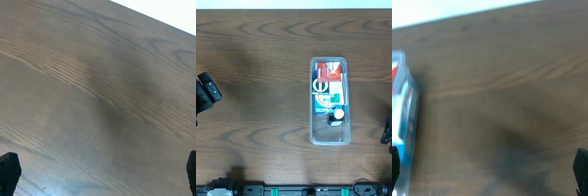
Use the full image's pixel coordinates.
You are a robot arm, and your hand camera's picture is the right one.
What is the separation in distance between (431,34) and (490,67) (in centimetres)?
24.7

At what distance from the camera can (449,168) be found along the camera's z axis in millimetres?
291

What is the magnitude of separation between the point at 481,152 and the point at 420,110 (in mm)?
163

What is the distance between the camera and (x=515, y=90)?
0.374 meters

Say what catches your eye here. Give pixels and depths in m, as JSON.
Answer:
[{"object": "container", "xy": [406, 93], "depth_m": 0.329}]

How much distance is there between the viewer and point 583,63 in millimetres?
399

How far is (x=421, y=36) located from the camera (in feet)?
1.759

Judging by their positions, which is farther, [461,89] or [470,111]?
[461,89]

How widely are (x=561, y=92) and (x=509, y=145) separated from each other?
0.154 meters

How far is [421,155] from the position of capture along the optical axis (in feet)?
1.012

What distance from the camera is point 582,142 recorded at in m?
0.294

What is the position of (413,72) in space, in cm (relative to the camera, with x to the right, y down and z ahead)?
(-19.4, -6.6, 44.2)

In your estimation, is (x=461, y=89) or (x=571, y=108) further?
(x=461, y=89)

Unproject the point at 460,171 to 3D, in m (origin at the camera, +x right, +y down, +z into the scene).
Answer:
(-0.048, 0.120, 0.286)

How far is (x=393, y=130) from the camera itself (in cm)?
27.6

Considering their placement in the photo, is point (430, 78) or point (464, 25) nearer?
point (430, 78)

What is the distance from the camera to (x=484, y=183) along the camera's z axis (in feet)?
0.894

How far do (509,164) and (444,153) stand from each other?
114mm
